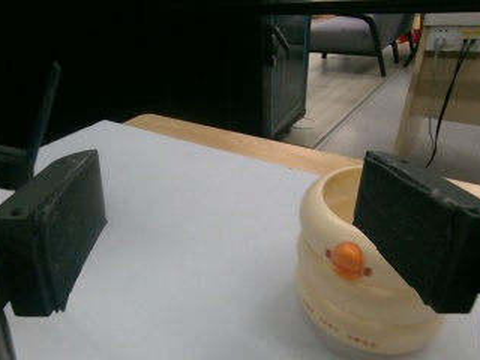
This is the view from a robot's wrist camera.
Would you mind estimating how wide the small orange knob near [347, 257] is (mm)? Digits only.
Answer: 17
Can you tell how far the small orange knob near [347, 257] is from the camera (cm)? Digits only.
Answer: 17.9
